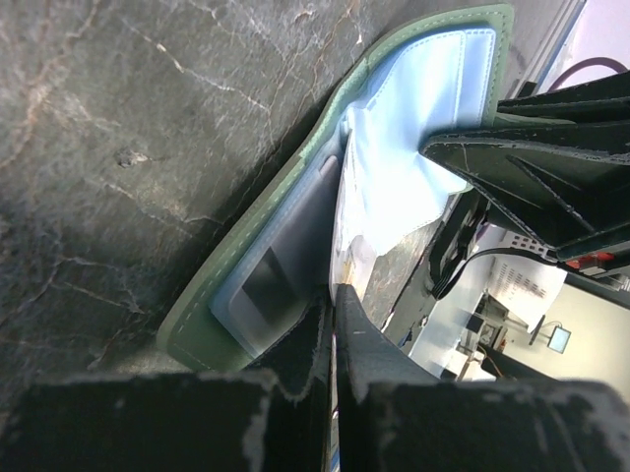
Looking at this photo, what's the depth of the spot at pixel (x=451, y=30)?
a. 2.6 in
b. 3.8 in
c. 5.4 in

c. 5.4 in

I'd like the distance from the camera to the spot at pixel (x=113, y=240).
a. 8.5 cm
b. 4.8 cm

a. 8.5 cm

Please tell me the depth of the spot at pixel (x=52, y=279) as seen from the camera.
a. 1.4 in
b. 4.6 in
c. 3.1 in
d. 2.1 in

c. 3.1 in

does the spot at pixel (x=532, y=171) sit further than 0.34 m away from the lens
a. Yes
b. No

b. No

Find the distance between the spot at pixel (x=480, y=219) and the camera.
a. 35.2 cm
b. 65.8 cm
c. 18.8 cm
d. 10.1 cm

a. 35.2 cm

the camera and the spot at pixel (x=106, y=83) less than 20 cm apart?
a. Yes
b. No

a. Yes

